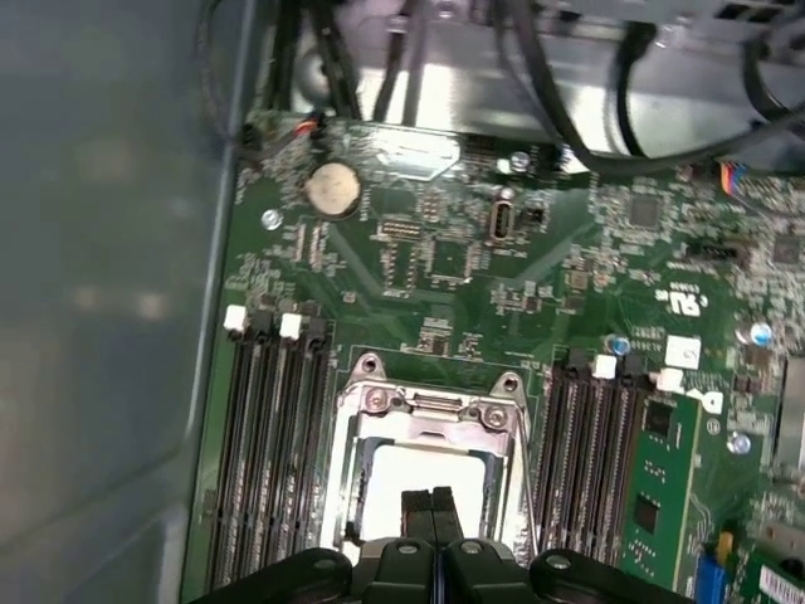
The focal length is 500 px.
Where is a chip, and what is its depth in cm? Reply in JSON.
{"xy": [644, 213], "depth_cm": 19.7}
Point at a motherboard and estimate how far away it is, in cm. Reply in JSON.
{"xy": [510, 330], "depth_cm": 19.7}
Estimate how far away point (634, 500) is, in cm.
18.5
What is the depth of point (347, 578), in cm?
10.0
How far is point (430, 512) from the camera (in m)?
0.14
